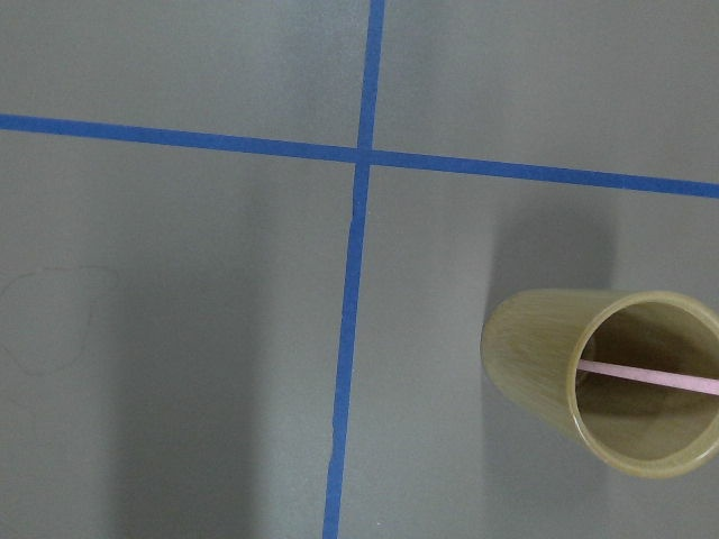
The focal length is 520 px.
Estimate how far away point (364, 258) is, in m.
0.350
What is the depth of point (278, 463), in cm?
34.4
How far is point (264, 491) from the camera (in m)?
0.343
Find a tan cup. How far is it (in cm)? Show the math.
Location: (653, 431)
Edge pixels: (599, 291), (599, 457)
Apparent span = 457 - 291 = 166 px
Physical span ≈ 7.6 cm
Distance = focal length × physical span / apparent span = 520 × 7.6 / 166 = 23.8 cm
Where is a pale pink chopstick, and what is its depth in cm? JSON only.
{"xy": [688, 382], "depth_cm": 23.6}
